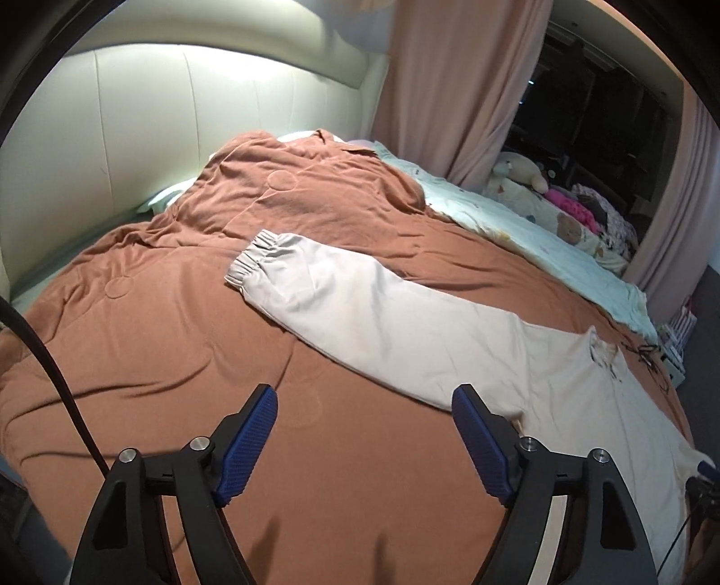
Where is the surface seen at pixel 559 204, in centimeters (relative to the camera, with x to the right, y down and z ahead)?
(122.0, -64.9, 129.6)

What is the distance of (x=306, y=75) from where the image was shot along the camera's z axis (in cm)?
69.5

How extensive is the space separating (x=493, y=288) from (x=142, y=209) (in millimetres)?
800

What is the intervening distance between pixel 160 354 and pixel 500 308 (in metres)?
0.580

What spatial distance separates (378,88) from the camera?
112.0 cm

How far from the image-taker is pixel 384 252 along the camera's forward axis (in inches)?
21.20

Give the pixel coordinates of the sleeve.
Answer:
[360, 311]

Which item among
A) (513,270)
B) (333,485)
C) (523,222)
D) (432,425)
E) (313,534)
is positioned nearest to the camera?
(313,534)

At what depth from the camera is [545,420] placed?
0.296 meters

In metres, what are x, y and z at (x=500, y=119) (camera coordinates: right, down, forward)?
(0.685, -0.944, 0.996)

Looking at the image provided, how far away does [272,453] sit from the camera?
207 millimetres

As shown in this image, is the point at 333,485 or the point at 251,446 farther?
the point at 333,485

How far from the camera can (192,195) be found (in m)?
0.417

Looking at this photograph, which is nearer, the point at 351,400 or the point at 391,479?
the point at 391,479

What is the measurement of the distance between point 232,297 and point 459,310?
14.47 inches

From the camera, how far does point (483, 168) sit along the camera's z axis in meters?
1.194

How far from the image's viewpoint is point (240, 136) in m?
0.447

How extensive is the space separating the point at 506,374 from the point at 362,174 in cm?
55.1
